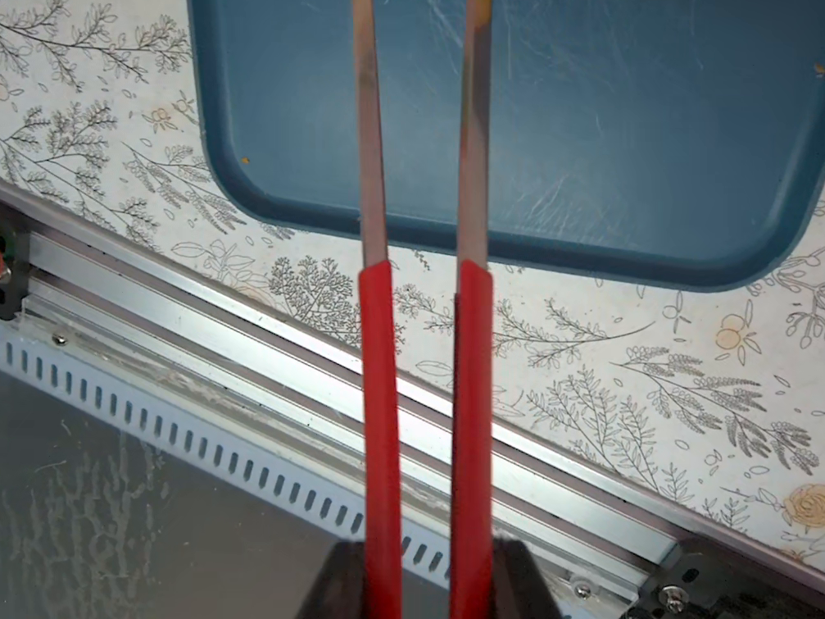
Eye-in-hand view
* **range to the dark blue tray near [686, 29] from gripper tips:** 21.2 centimetres
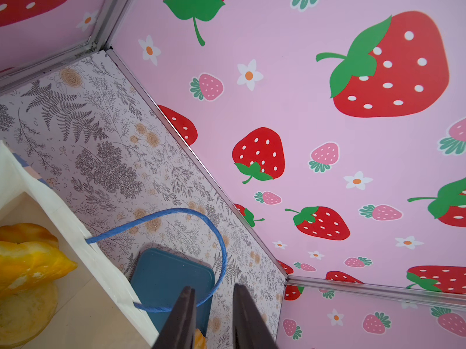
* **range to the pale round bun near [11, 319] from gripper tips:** 35.2 centimetres
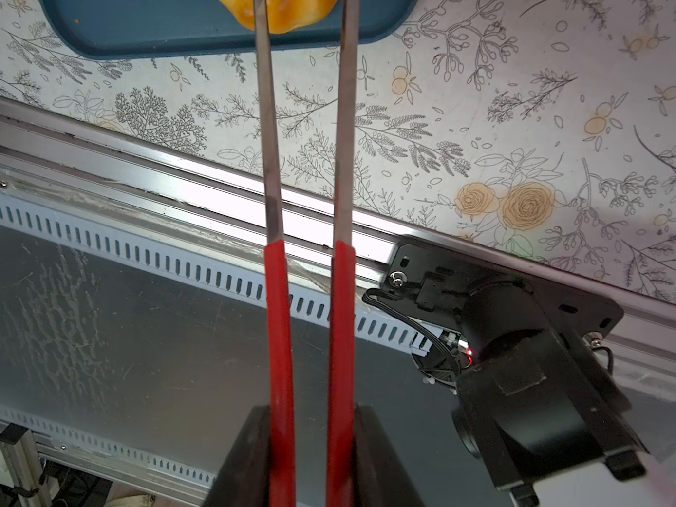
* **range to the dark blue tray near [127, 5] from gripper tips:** 29.0 centimetres
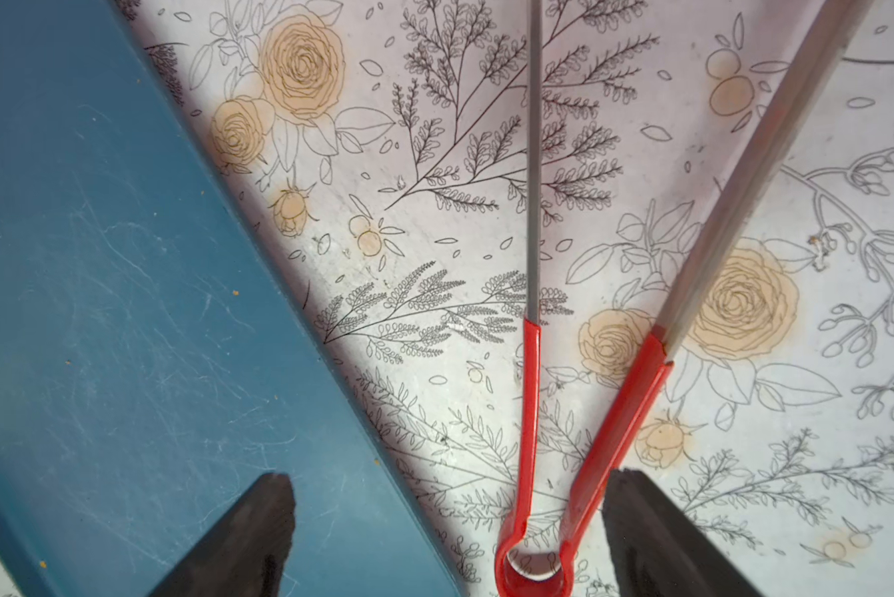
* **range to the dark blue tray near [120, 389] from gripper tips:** 22.0 centimetres
